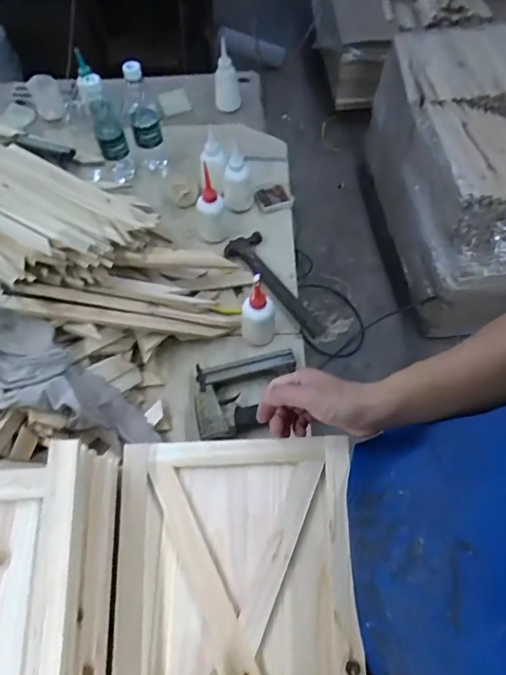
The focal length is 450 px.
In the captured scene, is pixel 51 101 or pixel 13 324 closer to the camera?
pixel 13 324

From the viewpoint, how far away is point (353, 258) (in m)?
1.77

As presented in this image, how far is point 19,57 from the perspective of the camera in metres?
2.10

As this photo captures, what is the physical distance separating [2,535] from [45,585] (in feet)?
0.20

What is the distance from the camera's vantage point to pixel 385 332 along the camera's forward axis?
1543 mm

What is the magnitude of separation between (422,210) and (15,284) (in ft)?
3.55

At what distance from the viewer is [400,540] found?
0.36m

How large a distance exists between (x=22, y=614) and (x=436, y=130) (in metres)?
1.45

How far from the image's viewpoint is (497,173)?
49.22 inches

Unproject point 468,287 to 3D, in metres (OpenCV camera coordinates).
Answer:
(0.618, -0.144, 1.295)

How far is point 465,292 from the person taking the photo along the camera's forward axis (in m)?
1.30

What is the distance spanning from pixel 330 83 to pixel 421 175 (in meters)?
1.54

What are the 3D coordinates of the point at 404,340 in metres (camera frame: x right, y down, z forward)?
(0.511, 0.011, 1.530)

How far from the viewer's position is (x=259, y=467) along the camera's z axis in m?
0.51

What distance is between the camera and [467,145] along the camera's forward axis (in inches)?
50.64

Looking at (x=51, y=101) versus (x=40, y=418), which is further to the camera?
(x=51, y=101)

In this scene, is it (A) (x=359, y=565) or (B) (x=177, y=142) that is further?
(B) (x=177, y=142)

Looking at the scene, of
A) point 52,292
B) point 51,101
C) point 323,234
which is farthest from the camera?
point 323,234

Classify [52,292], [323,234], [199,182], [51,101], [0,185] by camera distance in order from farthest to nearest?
[323,234], [51,101], [199,182], [0,185], [52,292]

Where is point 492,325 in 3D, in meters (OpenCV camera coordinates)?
(0.241, -0.012, 0.454)

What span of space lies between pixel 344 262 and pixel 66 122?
1073 mm

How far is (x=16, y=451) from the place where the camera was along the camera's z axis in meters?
0.67

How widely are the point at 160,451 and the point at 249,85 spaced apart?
1.09 m
